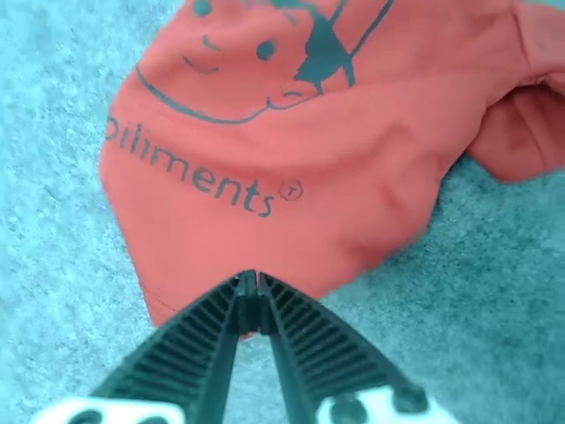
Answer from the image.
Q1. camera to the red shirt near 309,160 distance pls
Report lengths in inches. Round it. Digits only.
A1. 7

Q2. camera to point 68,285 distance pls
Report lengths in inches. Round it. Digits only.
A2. 9

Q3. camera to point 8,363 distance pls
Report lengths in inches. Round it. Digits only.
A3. 9

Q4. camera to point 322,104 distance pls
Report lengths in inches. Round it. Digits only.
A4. 7

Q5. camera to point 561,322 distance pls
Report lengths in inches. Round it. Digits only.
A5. 7

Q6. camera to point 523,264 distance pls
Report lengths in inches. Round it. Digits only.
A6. 8

